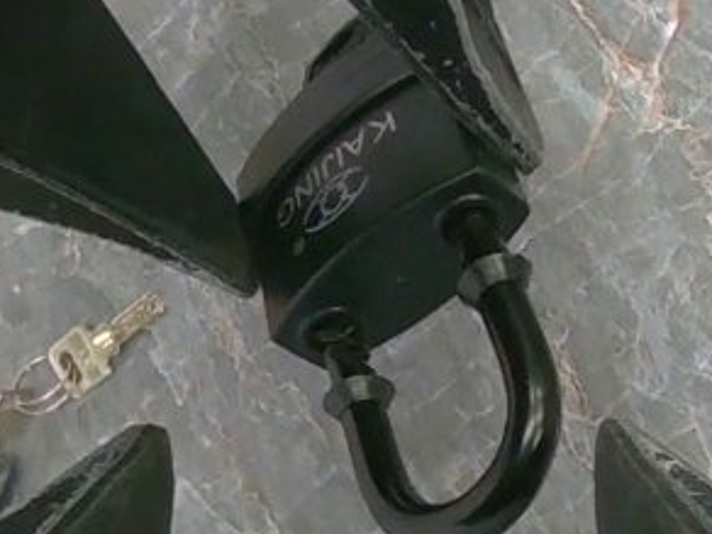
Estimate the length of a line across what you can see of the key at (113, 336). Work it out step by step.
Physical span ≈ 4.1 cm
Endpoints: (56, 377), (163, 301)
Span in pixels = sqrt((163 - 56)^2 + (377 - 301)^2) = 131 px
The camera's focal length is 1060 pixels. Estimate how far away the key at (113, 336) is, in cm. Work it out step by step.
Distance = focal length * physical span / span in pixels = 1060 * 4.1 / 131 = 33.2 cm
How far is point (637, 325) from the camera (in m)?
0.249
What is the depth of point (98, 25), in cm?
19.9
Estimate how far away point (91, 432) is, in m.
0.313
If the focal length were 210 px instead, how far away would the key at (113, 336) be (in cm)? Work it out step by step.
Distance = focal length * physical span / span in pixels = 210 * 4.1 / 131 = 6.6 cm
